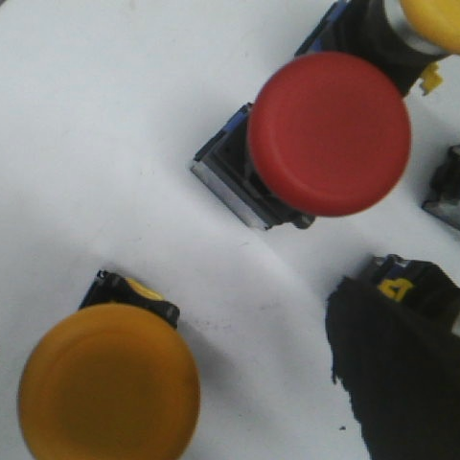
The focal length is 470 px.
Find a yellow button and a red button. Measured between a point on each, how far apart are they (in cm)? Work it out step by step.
Yellow button: at (109, 388), depth: about 9.8 cm
Red button: at (329, 134), depth: about 10.8 cm
Difference across the image: about 7.3 cm
Depth difference = 10.8 - 9.8 = 1.0 cm
Distance = sqrt(difference across the image^2 + depth difference^2) = sqrt(7.3^2 + 1.0^2) = 7.4 cm
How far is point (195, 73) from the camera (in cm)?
18.2
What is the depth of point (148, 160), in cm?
17.8
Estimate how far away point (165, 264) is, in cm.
17.7
